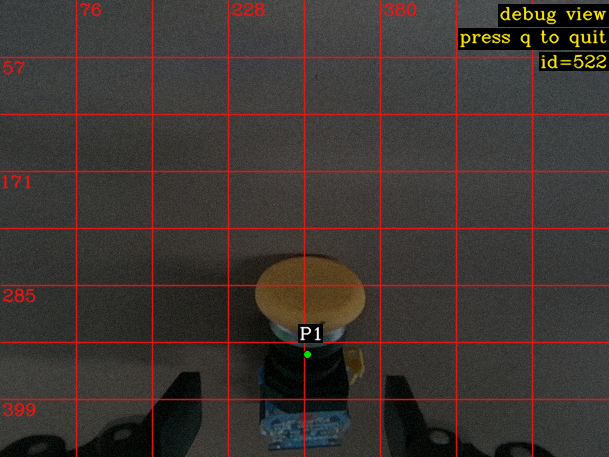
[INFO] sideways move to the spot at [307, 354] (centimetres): 0.6 right
